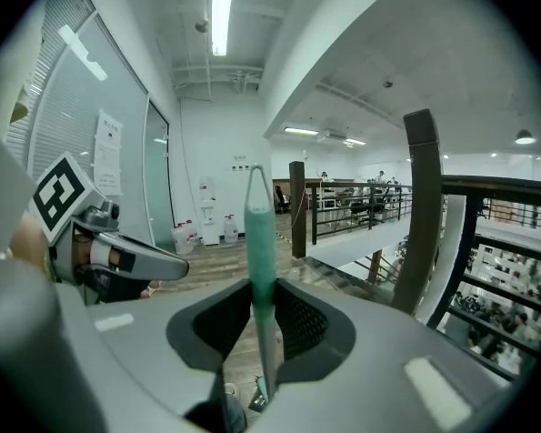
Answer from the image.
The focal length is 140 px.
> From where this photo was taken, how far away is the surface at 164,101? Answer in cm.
146.4 centimetres, roughly.
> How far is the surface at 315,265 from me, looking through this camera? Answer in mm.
That's 1669 millimetres.
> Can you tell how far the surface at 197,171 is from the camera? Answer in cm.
The surface at 197,171 sits about 245.6 centimetres away.
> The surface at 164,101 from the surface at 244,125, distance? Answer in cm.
Around 162.7 centimetres, point to point.
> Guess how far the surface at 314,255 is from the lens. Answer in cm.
That's 189.4 centimetres.
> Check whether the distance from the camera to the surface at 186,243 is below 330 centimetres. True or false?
true
